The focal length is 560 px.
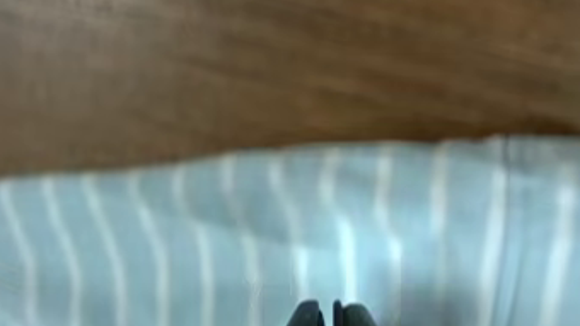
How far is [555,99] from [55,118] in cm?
10.3

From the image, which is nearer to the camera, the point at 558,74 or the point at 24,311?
the point at 558,74

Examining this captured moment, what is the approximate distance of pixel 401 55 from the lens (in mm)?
106

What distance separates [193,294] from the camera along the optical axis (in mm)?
127

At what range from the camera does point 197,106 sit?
0.379 feet

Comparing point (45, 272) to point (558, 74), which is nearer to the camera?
point (558, 74)

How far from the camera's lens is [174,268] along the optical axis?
0.13m

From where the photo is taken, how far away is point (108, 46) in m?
0.12

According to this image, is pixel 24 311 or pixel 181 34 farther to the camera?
pixel 24 311

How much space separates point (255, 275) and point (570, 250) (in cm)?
6.6

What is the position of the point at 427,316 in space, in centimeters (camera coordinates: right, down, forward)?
(2.9, 3.2, 11.7)

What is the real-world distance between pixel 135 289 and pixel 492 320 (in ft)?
0.26

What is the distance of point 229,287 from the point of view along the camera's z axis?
12.5cm

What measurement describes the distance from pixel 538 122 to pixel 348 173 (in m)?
0.04

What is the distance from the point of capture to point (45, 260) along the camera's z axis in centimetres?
13.0

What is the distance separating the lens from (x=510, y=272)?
4.34 inches

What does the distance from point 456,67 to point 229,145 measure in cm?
4.9

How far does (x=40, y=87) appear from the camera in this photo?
0.395 feet

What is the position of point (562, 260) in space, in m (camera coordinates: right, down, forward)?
(0.055, 0.020, 0.108)

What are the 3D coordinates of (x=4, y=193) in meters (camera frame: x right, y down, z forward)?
(-0.063, 0.006, 0.128)
